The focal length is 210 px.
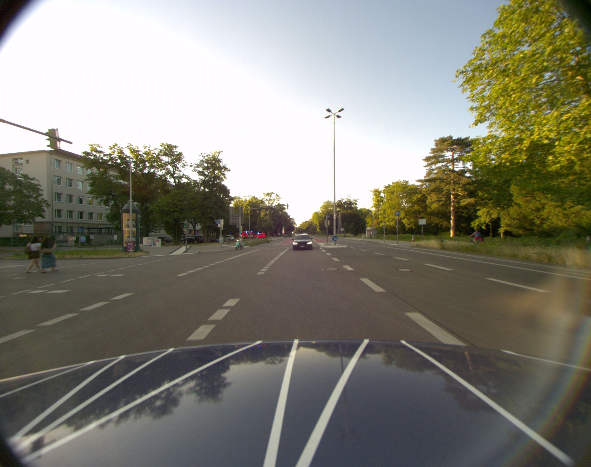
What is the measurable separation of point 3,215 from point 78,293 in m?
33.1

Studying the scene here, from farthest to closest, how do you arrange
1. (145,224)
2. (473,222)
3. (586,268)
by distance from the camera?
(473,222)
(145,224)
(586,268)

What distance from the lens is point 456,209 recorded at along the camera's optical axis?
5333cm

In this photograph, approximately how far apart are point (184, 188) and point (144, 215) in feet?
43.1

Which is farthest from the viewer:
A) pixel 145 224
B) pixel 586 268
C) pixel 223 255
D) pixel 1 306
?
pixel 145 224

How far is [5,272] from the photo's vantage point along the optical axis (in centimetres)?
1072

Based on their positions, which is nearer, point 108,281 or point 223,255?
point 108,281

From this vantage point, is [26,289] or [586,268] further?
[586,268]

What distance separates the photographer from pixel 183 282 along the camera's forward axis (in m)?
7.55

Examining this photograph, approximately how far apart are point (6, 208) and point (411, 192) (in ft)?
255

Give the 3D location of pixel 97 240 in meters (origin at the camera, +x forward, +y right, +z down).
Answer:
(38.14, -36.60, 0.84)

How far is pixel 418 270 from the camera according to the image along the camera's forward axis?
896cm

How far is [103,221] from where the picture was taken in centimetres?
4798

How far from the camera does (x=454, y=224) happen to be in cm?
5331

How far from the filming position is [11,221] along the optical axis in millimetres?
24466

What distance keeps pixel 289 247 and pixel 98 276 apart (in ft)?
55.2

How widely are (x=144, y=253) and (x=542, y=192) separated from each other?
2899cm

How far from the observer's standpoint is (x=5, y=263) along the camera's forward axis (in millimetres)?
15084

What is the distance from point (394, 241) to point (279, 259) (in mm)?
27310

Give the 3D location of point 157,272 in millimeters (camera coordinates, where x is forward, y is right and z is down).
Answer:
(9596, -6451, 1710)

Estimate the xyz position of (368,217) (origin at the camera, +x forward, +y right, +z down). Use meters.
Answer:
(71.86, 24.73, -6.19)

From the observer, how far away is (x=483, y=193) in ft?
160

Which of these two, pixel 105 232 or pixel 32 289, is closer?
pixel 32 289
